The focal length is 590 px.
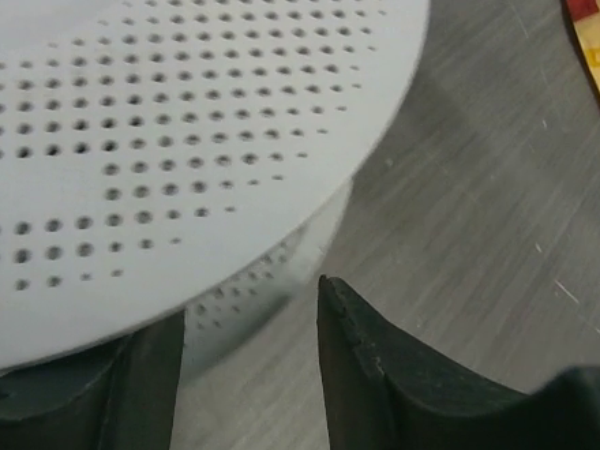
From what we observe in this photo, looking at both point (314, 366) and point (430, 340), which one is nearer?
point (314, 366)

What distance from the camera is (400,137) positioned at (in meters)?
0.290

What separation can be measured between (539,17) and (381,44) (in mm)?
312

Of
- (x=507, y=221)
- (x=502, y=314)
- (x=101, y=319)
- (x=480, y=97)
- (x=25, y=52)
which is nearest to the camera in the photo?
(x=101, y=319)

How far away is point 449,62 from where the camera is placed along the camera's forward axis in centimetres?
33.3

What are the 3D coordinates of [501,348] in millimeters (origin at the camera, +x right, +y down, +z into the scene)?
(87, 54, 265)

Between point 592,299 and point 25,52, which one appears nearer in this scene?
point 25,52

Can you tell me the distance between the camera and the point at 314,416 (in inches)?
8.27

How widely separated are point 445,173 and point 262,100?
7.40 inches

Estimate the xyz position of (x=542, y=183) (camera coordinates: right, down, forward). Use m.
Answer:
(0.130, -0.023, 0.327)

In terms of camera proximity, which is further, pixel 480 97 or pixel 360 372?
pixel 480 97

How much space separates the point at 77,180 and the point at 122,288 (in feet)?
0.078

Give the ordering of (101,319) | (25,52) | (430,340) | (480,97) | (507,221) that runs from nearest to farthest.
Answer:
(101,319) < (25,52) < (430,340) < (507,221) < (480,97)

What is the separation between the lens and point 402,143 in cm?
28.9

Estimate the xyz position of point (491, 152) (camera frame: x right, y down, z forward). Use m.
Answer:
(0.100, -0.039, 0.317)

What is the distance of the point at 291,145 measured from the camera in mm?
119

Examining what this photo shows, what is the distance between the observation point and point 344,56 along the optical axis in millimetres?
135

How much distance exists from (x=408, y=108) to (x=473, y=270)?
0.087 metres

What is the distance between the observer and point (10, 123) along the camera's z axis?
10.4 centimetres

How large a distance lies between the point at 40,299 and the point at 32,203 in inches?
0.71

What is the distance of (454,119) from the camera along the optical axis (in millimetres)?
315

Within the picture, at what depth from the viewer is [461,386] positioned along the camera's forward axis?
0.266ft

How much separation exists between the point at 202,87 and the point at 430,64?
22.9 cm
